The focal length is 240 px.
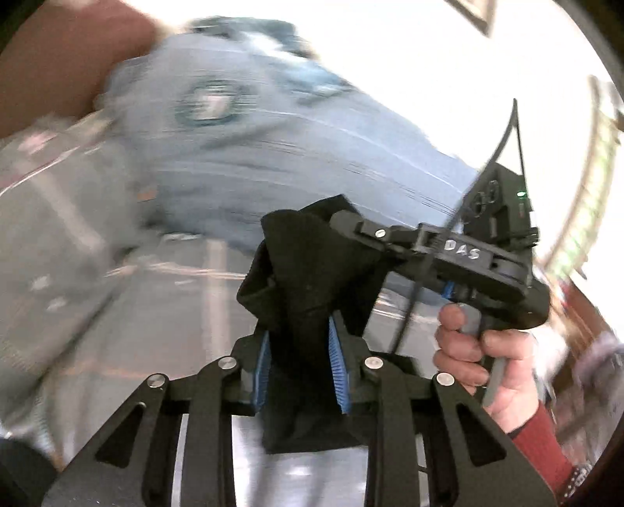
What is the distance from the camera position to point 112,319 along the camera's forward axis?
209 mm

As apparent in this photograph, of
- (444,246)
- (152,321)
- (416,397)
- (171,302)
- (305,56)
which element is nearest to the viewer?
(416,397)

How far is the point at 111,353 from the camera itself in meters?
0.178

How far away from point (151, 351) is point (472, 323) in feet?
0.967

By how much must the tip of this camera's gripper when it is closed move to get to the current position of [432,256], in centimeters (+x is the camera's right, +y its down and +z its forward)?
(6.7, -3.4, -2.2)

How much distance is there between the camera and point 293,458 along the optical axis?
0.549 ft

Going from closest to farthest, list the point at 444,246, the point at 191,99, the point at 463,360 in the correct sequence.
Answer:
the point at 444,246
the point at 463,360
the point at 191,99

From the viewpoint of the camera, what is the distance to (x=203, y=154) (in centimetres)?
41.3

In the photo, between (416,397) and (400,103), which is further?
(400,103)

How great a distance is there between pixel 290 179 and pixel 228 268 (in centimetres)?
21.6

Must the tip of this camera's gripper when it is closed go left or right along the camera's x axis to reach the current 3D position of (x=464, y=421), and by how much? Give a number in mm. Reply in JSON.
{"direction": "right", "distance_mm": 49}

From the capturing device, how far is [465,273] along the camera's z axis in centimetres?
10.6

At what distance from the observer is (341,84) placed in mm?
454

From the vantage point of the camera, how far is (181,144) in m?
0.395

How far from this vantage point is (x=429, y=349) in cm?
39.4

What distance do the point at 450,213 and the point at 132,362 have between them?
2.532ft

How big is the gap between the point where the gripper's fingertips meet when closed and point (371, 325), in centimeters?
30.9

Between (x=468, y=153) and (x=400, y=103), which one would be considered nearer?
(x=400, y=103)

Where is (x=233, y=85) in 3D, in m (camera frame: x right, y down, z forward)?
(-0.139, -0.353, 0.395)

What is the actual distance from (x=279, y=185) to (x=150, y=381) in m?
0.444

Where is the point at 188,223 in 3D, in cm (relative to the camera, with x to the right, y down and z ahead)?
(-22.2, -6.2, 43.8)

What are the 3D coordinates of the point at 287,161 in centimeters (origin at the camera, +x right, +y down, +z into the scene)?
(-2.7, -18.9, 46.0)

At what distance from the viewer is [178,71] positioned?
0.354m

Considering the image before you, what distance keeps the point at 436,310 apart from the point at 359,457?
506 millimetres

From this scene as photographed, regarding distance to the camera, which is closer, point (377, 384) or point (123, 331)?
point (377, 384)

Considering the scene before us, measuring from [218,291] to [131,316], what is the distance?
135 millimetres

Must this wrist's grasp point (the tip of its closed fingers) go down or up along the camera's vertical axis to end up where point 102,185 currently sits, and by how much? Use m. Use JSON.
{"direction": "up", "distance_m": 0.145}
